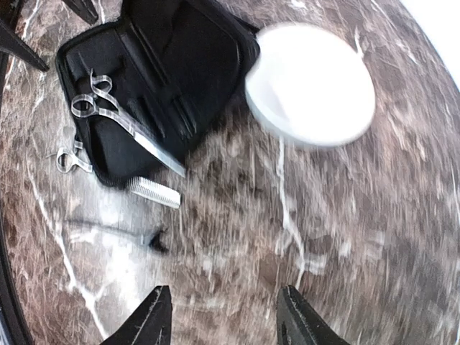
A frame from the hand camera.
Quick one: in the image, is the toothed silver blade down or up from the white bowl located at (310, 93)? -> down
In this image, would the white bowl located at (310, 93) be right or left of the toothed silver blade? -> right
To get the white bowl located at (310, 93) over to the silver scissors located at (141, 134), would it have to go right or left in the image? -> left
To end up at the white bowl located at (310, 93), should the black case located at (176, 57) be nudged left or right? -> right
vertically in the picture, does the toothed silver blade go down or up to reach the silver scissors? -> up
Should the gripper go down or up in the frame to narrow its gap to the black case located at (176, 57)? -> up
